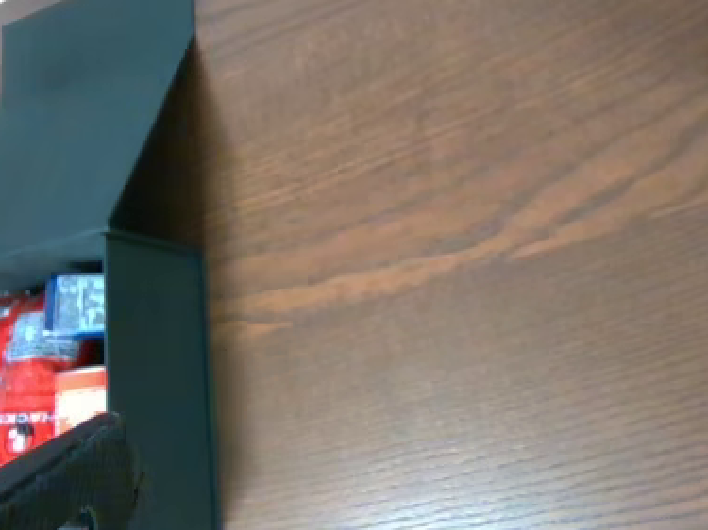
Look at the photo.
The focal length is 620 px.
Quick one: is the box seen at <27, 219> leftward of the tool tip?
Yes
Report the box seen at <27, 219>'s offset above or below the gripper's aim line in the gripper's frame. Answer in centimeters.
7.5 down
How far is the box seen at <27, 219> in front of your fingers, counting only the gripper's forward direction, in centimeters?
27.0
